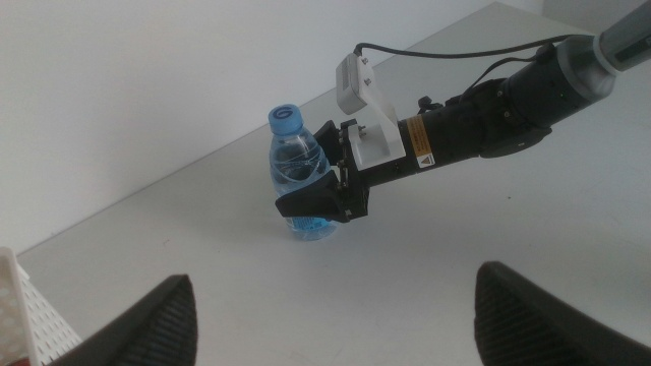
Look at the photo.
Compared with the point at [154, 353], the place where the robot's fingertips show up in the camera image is higher.
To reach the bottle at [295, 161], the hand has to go left.
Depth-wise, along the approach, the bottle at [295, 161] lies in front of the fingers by 32.0 centimeters.
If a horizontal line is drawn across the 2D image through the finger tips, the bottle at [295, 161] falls above it.
